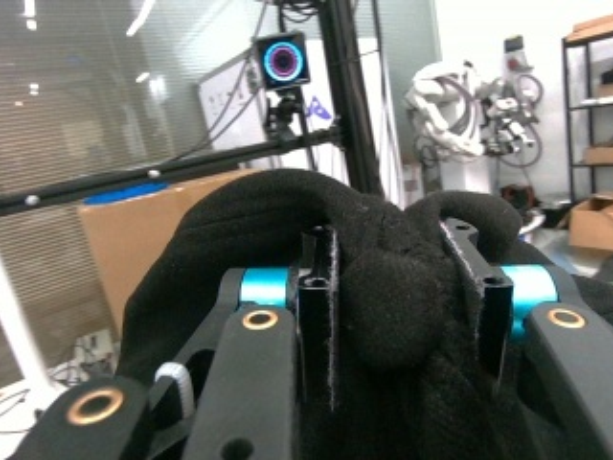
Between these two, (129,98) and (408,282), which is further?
(129,98)

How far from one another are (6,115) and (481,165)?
2829 millimetres

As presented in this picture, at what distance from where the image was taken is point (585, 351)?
59 mm

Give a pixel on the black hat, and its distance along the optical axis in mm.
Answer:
(397,288), 86 mm

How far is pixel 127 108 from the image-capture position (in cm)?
233.6

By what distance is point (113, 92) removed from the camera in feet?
7.54

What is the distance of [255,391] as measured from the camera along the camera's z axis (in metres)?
0.06

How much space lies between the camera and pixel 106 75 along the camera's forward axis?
226.8cm

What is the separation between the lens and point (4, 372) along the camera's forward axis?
224.9cm

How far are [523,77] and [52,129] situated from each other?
3.09 meters

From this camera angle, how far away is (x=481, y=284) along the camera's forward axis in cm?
7.8

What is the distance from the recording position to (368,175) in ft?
4.31

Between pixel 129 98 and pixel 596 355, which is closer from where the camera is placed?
pixel 596 355

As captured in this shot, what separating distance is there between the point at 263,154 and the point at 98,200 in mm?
817

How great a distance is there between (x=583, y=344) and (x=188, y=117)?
2.62 metres

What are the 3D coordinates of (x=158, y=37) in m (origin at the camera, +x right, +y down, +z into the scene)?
(-0.813, -1.062, 2.359)

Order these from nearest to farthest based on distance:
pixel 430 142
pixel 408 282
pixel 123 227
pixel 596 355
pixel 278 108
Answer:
pixel 596 355, pixel 408 282, pixel 278 108, pixel 123 227, pixel 430 142

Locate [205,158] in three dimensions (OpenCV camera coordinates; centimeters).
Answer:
(-26.2, -18.9, 112.1)
